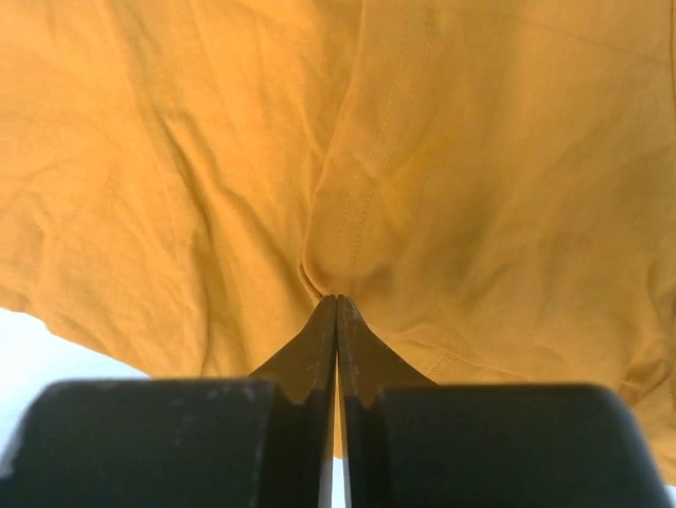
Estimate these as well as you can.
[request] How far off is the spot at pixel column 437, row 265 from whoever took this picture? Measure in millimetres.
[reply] Roughly 170 mm.
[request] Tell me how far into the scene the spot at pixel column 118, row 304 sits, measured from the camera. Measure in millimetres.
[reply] Roughly 191 mm.
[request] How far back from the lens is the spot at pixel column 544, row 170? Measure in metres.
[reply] Roughly 0.152 m.
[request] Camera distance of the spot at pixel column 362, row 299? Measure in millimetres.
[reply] Roughly 177 mm.
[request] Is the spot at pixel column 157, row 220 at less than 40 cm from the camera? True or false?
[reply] True.
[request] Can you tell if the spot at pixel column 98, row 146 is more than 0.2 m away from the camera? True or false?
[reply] False.
